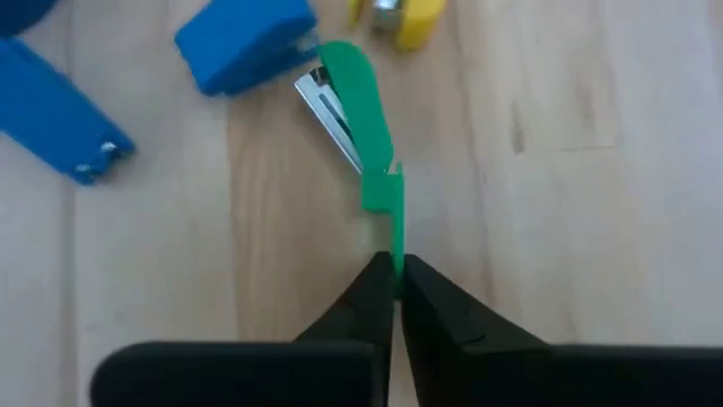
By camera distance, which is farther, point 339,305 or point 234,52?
point 234,52

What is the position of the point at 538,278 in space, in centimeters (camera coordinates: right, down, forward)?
(5.7, 2.4, 11.9)

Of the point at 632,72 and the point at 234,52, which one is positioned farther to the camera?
the point at 632,72

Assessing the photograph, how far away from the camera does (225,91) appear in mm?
107

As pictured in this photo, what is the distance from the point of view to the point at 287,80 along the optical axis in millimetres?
118

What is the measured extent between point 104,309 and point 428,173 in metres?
0.105

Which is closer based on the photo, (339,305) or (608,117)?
(339,305)

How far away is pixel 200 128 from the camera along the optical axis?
114mm

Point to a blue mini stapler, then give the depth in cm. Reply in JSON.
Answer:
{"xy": [249, 45], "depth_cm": 9.6}

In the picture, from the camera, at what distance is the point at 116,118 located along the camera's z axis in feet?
0.367

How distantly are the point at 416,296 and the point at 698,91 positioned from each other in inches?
5.30

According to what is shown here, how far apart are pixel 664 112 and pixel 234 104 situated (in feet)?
0.487

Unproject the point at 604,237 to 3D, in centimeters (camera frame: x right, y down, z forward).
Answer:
(8.1, 1.1, 12.2)

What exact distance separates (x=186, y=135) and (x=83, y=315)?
0.060m

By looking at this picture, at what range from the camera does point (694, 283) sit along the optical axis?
0.124m

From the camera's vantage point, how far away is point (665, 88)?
131 millimetres

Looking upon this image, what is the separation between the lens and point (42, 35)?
0.112m

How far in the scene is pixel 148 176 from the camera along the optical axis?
111 millimetres
